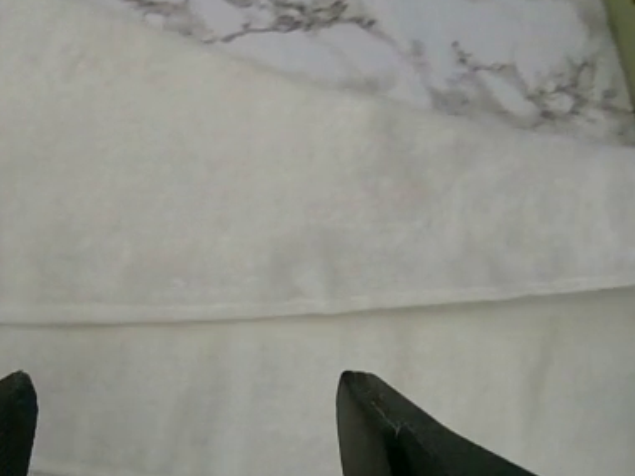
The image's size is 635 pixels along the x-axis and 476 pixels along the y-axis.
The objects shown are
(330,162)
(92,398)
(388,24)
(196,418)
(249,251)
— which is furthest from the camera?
(388,24)

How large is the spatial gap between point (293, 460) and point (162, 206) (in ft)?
0.388

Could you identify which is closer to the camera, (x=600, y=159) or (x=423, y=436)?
(x=423, y=436)

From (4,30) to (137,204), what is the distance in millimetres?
79

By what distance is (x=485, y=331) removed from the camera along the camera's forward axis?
0.370m

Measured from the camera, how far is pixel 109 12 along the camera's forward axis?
0.294m

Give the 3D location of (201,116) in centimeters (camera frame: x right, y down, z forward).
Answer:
(-5.0, -5.1, 30.7)

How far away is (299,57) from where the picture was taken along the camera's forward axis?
1.172ft

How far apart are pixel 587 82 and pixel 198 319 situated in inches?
14.11

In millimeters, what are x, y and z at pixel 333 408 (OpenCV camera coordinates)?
(6, 75, 318)

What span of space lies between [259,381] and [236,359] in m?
0.014

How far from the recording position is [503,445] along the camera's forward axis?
0.376 m

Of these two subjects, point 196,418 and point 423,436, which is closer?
point 423,436

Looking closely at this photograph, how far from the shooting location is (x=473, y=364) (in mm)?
369

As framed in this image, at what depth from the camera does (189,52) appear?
1.029 feet

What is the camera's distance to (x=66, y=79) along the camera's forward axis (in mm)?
271

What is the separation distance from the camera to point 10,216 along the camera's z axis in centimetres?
24.6

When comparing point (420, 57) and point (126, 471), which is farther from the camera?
point (420, 57)

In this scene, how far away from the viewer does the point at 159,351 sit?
0.889 ft

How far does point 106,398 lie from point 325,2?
230mm

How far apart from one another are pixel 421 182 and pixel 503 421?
131 mm

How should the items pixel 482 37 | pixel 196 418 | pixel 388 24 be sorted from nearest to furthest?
pixel 196 418
pixel 388 24
pixel 482 37

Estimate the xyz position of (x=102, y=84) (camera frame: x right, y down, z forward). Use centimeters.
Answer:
(-8.4, -6.0, 28.0)
